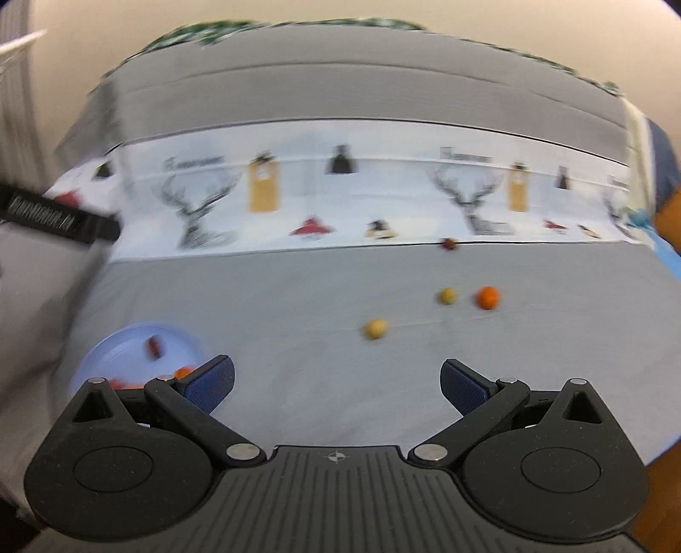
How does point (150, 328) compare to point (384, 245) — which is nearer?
point (150, 328)

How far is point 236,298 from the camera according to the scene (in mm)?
476

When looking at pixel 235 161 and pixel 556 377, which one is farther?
pixel 235 161

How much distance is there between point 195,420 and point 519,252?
26.60 inches

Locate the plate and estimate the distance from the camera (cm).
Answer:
(115, 345), 36.1 cm

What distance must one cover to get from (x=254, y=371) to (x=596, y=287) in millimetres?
657

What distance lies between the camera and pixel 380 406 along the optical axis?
336mm

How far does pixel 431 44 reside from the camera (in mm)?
544

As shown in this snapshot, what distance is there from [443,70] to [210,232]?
624 mm

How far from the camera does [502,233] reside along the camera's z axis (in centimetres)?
64.3

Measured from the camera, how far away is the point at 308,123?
602 millimetres

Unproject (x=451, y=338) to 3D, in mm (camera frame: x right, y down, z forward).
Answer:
(156, 73, 416)

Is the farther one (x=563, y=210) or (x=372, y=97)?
(x=563, y=210)

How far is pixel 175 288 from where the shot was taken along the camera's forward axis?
490 mm

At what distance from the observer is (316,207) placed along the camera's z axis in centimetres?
65.7

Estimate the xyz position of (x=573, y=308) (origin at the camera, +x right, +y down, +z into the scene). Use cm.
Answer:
(42.0, 4.2, 45.5)

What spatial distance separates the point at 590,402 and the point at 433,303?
41.3cm

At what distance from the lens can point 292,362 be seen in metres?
0.385

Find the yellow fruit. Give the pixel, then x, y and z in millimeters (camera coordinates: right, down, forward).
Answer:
[376,329], at (49, 57, 412)
